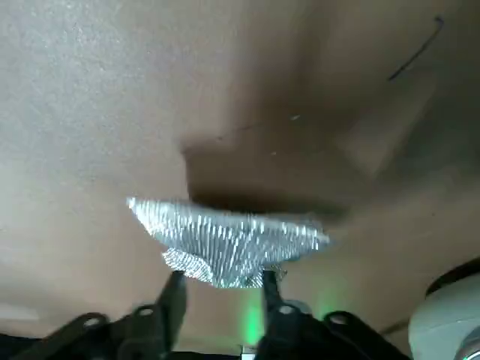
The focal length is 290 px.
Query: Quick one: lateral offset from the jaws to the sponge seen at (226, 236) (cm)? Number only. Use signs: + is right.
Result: +0.3
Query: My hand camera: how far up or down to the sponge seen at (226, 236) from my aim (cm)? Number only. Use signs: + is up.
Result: +3.7
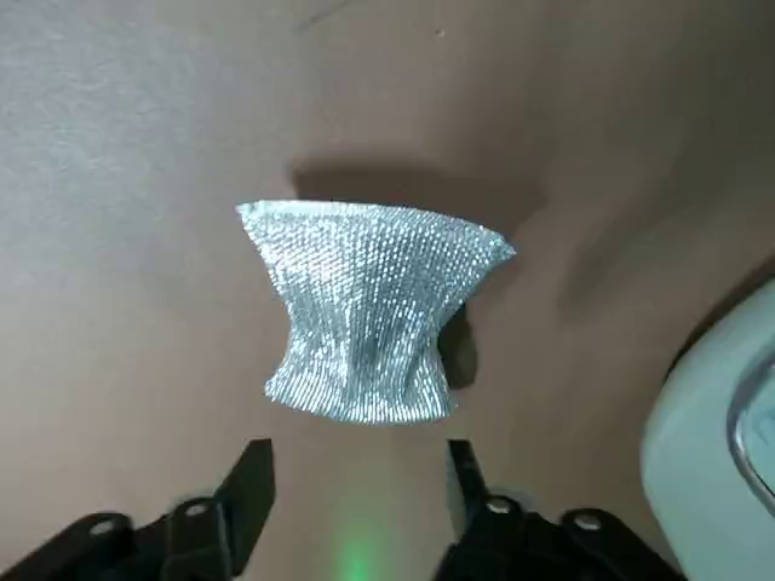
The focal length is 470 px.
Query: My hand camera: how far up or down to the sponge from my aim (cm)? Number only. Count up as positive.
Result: +4.7
